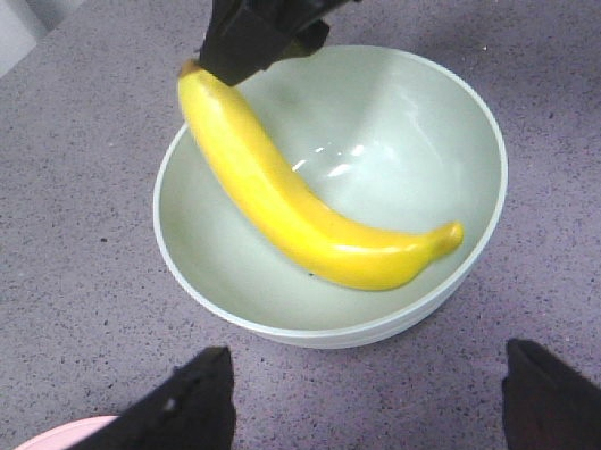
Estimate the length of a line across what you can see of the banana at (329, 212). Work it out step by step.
Real size: about 15.8 cm
Opposite edges: (189, 127), (422, 269)
Size in pixels = sqrt((422 - 189)^2 + (269 - 127)^2) = 273 px
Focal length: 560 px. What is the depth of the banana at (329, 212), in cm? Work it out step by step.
Distance = focal length * real size / size in pixels = 560 * 15.8 / 273 = 32.4 cm
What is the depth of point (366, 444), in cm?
32.3
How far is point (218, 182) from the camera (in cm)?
34.9
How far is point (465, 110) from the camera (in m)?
0.33
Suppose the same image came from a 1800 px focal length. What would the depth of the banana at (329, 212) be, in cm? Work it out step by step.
Distance = focal length * real size / size in pixels = 1800 * 15.8 / 273 = 104.2 cm
